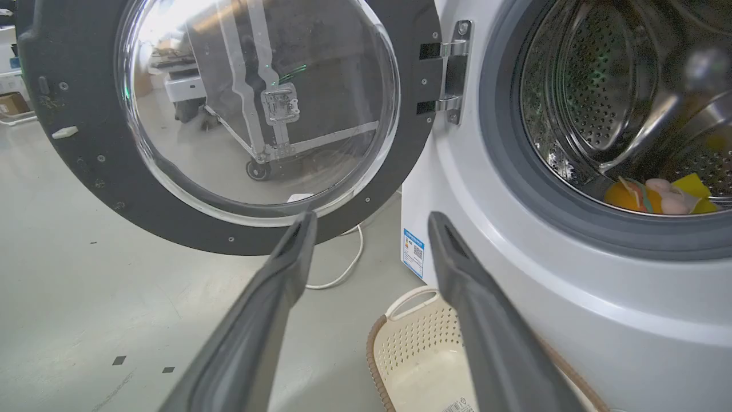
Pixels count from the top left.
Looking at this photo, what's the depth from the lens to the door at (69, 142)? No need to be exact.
Roughly 11 inches.

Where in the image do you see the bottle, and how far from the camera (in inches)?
I'd need a view that shows the bottle, and this one doesn't.

